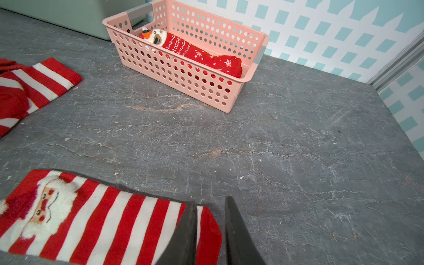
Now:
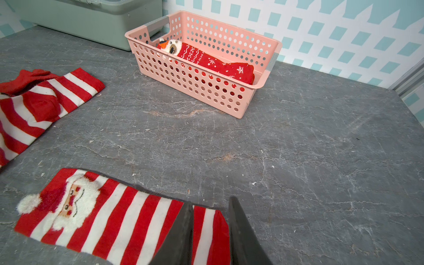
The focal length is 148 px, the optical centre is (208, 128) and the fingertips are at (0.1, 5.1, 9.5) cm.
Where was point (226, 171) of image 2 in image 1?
[214, 167]
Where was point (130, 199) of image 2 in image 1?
[112, 201]
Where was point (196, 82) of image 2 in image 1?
[182, 75]
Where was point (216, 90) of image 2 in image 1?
[204, 84]
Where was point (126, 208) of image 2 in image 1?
[107, 210]
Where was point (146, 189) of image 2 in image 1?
[130, 188]
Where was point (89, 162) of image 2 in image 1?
[65, 162]
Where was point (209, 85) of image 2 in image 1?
[196, 78]
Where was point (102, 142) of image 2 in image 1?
[80, 140]
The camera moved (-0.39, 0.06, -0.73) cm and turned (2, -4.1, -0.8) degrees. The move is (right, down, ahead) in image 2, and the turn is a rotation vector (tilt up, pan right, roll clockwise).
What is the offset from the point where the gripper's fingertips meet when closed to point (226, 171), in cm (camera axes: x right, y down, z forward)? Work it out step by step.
Same point in image 1: (214, 167)
Lens distortion: small
Without the rotation = (214, 167) rotated by (-2, 4.1, 0.8) degrees = (224, 173)
Shift in x = 224 − 226 = -2 px, too small to triangulate
Estimated depth ≈ 24.1 cm
Right of the camera ≈ 2.9 cm
Down from the camera ≈ 6.5 cm
Offset = (right, down, depth) − fingertips = (2.9, 6.5, 24.1) − (0.1, 5.1, 9.5) = (2.8, 1.4, 14.6) cm
Between the fingers? no
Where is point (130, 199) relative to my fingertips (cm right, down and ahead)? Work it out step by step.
Same point in image 1: (112, 201)
Lens distortion: small
Without the rotation = (112, 201) rotated by (-2, 4.1, 0.8) degrees = (124, 203)
Shift in x = 124 − 130 = -6 px, too small to triangulate
Estimated depth ≈ 19.7 cm
Right of the camera ≈ -10.4 cm
Down from the camera ≈ 8.9 cm
Offset = (right, down, depth) − fingertips = (-10.4, 8.9, 19.7) − (0.1, 5.1, 9.5) = (-10.5, 3.8, 10.2) cm
Between the fingers? no
